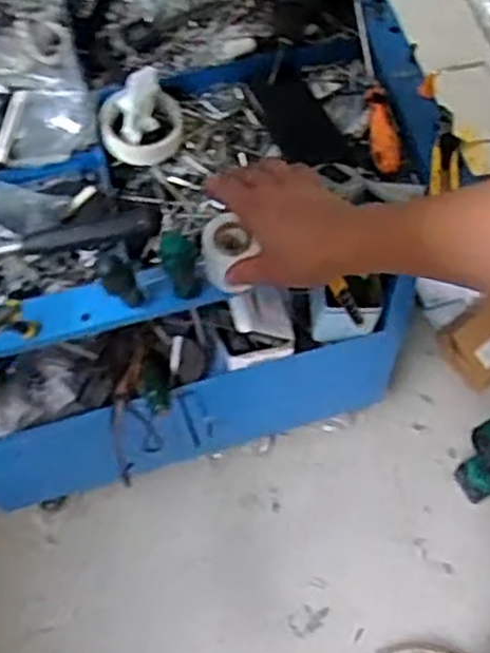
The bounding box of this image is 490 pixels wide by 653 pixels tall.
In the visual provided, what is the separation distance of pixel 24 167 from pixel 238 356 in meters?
0.390

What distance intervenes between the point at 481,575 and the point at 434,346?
0.433m

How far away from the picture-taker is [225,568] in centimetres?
145.2

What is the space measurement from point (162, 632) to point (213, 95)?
36.99 inches

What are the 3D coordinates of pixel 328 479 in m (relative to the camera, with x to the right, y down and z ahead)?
(0.158, 0.282, 1.470)

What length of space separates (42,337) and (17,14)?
47.2cm

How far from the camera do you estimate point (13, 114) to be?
0.941m

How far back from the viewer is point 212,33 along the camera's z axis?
100.4 centimetres

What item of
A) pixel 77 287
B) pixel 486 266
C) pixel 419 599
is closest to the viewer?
pixel 486 266

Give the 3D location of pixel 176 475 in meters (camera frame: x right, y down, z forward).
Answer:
(-0.124, 0.278, 1.523)

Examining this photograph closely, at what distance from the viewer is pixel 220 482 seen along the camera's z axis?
1502 millimetres

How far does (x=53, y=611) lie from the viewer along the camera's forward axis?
1.441 m

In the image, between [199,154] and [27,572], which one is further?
[27,572]

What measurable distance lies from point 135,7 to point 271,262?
556 mm

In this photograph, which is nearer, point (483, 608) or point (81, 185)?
point (81, 185)

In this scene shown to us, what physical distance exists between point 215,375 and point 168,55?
1.430ft

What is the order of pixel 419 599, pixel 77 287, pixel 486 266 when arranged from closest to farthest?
pixel 486 266 < pixel 77 287 < pixel 419 599

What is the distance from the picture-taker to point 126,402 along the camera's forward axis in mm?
1148

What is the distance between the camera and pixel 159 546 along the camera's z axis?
1475mm

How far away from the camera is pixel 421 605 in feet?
4.614

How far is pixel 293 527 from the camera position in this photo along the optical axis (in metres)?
1.456

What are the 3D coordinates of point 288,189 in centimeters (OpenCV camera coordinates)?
(3.6, -11.1, 63.7)

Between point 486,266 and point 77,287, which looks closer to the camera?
point 486,266
